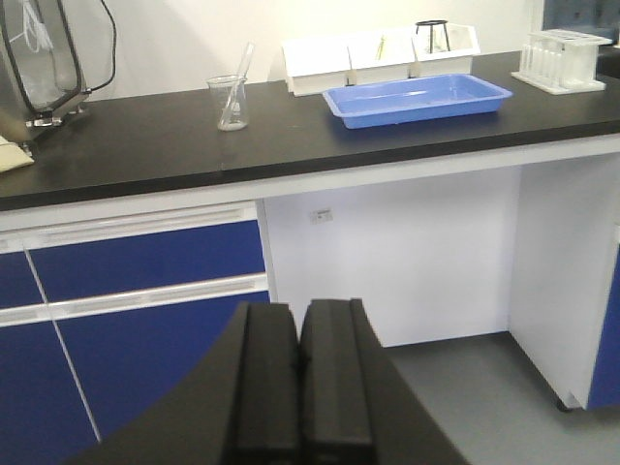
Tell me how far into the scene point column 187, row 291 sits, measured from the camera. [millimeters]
~871 mm

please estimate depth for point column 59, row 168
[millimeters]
~854 mm

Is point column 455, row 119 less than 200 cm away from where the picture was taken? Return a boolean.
True

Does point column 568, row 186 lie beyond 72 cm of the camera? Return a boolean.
True

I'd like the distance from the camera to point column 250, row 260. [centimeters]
~86.0 cm

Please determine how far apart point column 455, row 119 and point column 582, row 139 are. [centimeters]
~20.6 cm

